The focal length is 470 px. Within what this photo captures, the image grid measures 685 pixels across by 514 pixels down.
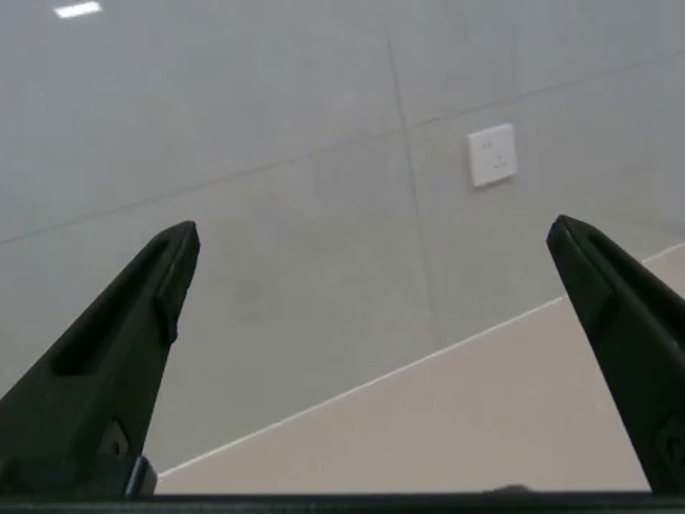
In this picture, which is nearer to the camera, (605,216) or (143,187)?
(143,187)

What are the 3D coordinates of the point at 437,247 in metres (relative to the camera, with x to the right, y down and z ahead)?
(0.143, -0.015, 0.704)

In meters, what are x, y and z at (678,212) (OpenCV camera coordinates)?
(0.654, -0.088, 0.891)

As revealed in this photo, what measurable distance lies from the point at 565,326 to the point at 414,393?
0.284 meters

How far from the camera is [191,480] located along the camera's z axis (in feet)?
1.952

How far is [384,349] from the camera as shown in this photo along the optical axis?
2.326ft

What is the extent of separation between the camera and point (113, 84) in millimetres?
502

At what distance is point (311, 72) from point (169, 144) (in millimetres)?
194

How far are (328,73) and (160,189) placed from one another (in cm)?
25.0

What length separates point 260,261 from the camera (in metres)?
0.595

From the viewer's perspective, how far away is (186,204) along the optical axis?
0.553 m

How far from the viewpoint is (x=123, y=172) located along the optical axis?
20.76 inches

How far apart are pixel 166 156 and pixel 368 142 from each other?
0.256 m

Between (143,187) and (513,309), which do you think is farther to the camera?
(513,309)

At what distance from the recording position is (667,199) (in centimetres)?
86.7

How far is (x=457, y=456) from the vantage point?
0.563m

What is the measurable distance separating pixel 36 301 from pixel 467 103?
61.3cm

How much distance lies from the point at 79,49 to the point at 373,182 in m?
0.370

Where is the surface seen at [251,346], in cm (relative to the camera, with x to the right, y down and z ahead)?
(-12.1, 11.8, 61.6)

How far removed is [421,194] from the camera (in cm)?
66.9

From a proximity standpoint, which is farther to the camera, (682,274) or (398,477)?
(682,274)
